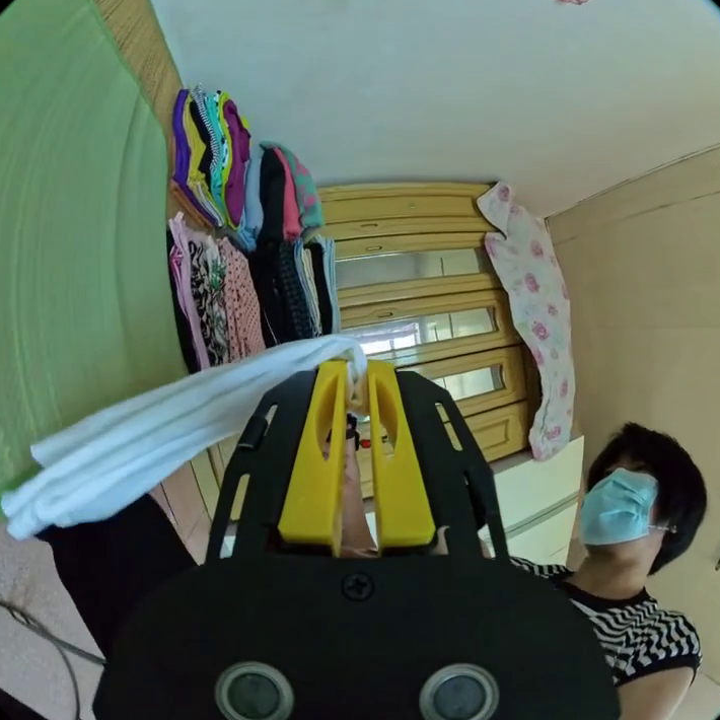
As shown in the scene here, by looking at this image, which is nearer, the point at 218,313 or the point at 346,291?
the point at 218,313

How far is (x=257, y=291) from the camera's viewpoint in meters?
1.147

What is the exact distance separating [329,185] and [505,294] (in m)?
1.425

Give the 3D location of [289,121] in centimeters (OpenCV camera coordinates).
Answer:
(-31.7, -109.3, 101.7)

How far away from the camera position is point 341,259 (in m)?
1.661

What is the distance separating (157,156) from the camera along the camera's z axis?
53.4 cm

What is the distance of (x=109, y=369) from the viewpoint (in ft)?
1.142

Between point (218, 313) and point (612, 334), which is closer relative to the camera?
point (218, 313)

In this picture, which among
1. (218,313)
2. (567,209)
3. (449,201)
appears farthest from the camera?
(567,209)

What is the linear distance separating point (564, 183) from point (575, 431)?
7.011 ft

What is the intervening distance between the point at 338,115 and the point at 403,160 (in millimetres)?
601

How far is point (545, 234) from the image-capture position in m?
1.936

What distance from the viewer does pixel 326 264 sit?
1234 mm

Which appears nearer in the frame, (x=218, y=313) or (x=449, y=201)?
(x=218, y=313)

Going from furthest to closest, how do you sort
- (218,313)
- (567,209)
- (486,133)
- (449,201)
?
(567,209) → (449,201) → (486,133) → (218,313)

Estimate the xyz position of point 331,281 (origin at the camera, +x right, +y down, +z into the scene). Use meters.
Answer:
(-0.129, -0.353, 1.249)

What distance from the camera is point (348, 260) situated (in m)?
1.687

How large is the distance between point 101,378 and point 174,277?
0.401 meters

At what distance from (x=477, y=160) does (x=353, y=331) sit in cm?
141.1

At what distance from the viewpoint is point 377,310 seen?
173.9cm

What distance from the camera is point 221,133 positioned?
0.636m

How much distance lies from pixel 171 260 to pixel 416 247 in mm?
1454

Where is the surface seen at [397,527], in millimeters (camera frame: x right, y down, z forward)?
(9, 41, 62)
